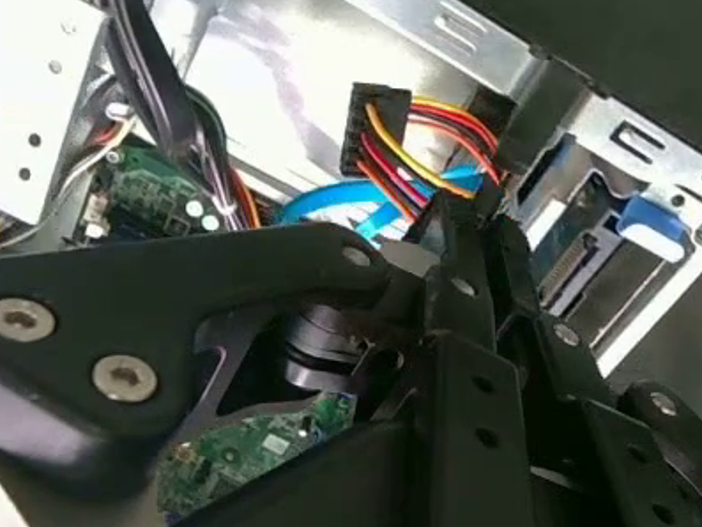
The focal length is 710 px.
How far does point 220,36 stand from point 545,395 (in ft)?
0.86

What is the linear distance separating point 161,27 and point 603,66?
176 millimetres

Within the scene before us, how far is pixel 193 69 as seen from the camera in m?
0.33

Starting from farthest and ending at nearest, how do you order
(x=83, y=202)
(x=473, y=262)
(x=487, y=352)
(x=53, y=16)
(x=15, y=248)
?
(x=15, y=248), (x=83, y=202), (x=53, y=16), (x=473, y=262), (x=487, y=352)

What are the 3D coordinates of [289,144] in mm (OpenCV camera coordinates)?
(-29, -57, 343)

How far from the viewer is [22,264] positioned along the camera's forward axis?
0.08 metres

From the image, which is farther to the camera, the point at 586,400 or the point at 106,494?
the point at 586,400

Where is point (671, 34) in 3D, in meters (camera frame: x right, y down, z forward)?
(0.063, -0.045, 0.134)

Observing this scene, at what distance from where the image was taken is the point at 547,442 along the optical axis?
0.10 metres

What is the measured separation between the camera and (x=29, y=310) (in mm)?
75

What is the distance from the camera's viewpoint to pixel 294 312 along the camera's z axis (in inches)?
4.08

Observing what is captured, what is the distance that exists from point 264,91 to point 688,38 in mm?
228

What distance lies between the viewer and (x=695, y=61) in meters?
0.14

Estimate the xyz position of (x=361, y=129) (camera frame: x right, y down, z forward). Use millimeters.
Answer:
(3, -33, 177)

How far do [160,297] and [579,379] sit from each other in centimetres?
6.8

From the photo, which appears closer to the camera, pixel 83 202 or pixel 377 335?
pixel 377 335

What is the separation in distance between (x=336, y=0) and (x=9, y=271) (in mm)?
257

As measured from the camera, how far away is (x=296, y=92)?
1.083ft

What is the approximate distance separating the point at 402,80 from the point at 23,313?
26.7 cm

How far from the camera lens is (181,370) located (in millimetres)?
77

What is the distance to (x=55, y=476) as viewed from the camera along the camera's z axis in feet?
0.23

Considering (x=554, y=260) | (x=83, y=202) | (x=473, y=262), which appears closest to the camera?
(x=473, y=262)
